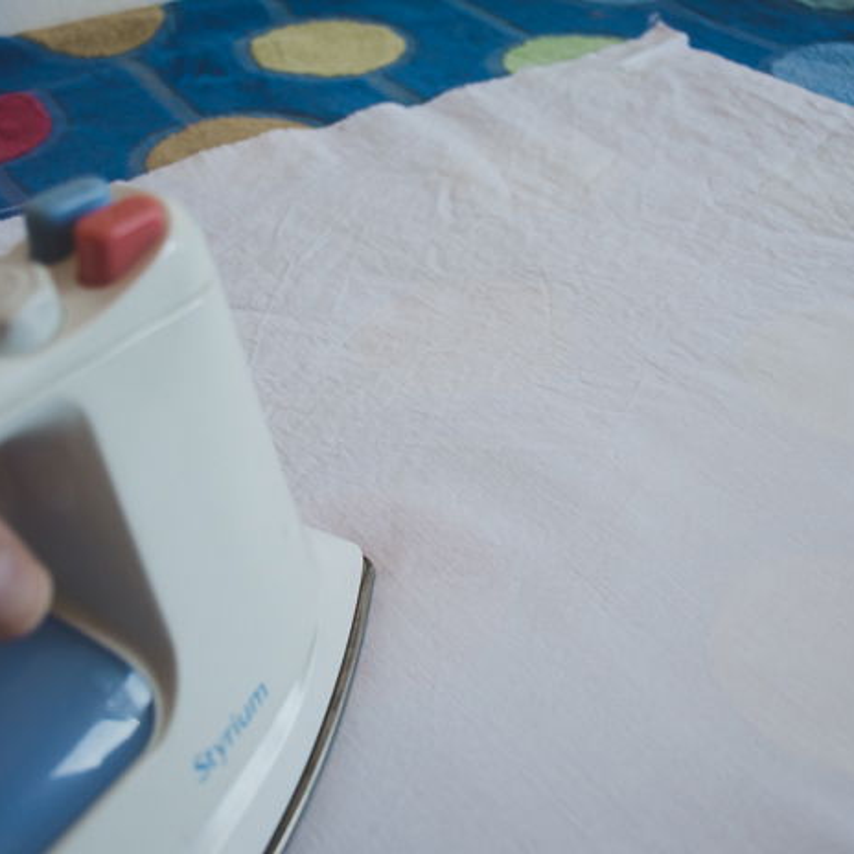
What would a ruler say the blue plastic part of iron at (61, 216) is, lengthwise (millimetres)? 25 mm.
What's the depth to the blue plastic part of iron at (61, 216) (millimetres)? 308 mm.
